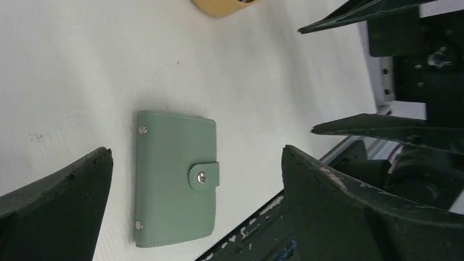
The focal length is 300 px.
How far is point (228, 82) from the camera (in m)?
0.32
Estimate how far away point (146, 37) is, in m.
0.26
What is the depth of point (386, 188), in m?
0.38
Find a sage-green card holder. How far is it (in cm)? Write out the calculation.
Pixel: (177, 177)
Endpoints: (175, 243), (178, 114)
Size in pixels = √((178 − 175)² + (243 − 114)²) = 129 px
Real size ≈ 10.3 cm
Distance from the camera = focal length × real size ÷ size in pixels = 300 × 10.3 ÷ 129 = 24.0 cm
